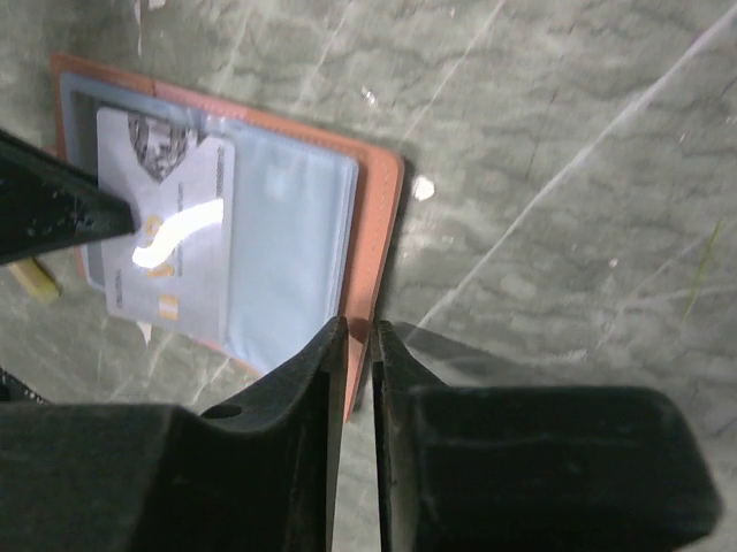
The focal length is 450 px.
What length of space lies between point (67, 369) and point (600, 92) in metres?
0.311

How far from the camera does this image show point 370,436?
17.7 cm

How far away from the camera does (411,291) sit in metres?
0.146

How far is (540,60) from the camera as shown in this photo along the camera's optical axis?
108mm

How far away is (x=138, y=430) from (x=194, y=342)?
0.614 ft

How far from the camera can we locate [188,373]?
0.217 meters

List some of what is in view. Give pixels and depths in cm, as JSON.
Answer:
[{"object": "holder", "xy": [377, 201], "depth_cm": 13.6}]

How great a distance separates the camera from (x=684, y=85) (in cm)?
9.8

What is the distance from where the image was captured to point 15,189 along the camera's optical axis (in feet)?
0.482

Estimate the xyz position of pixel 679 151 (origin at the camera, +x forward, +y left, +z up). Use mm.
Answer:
(102, -69, 28)

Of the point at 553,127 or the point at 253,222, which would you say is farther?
the point at 253,222

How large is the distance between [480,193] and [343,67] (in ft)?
0.177

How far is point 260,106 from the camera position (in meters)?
0.147

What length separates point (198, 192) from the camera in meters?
0.160

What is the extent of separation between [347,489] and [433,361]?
0.083 m

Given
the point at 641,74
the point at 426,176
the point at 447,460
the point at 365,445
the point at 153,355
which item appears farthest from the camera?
the point at 153,355

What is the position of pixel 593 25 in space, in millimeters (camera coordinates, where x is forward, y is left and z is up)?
(102, -49, 56)

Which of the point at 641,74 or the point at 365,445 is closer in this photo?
the point at 641,74
